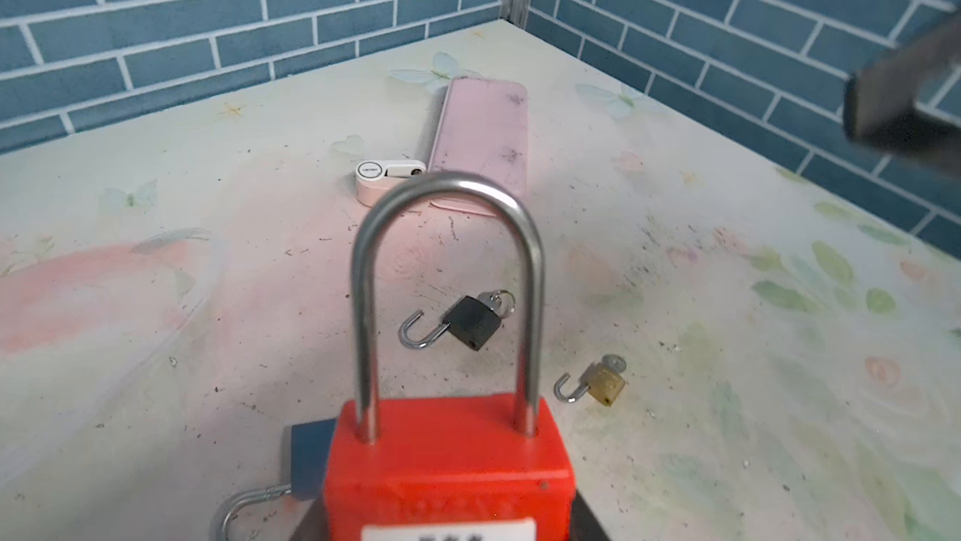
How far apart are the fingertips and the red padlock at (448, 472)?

1.0in

